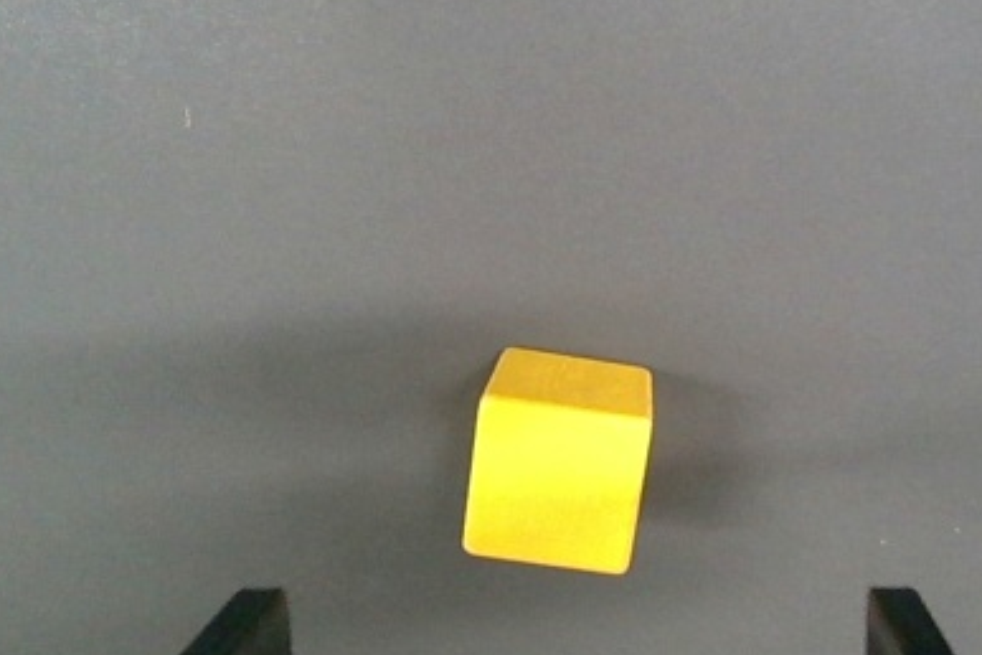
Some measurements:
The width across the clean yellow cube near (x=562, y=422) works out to 5 cm.
